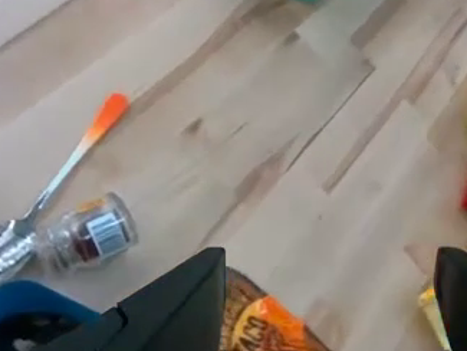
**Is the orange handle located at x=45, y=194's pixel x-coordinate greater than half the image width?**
no

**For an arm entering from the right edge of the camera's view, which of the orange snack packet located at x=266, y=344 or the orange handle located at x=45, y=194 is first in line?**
the orange snack packet

